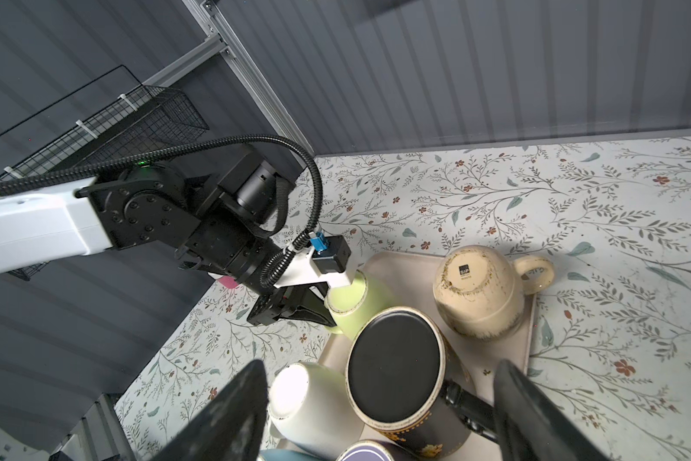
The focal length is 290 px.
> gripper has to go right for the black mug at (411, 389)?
Yes.
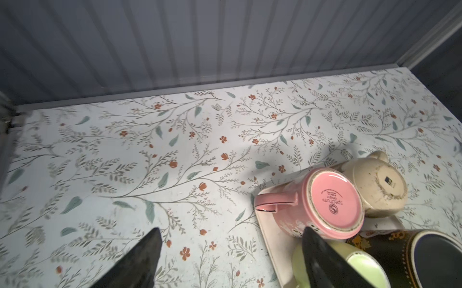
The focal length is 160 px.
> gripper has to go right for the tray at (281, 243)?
Yes.
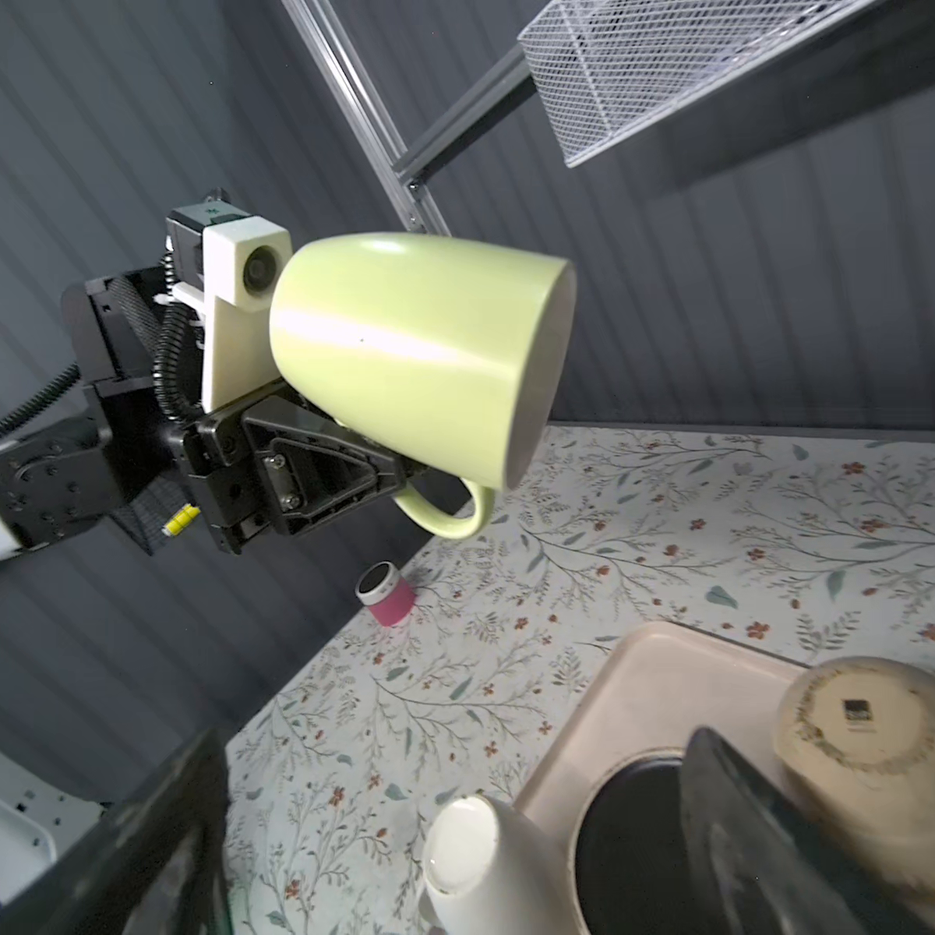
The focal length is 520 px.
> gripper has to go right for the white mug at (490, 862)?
Yes.
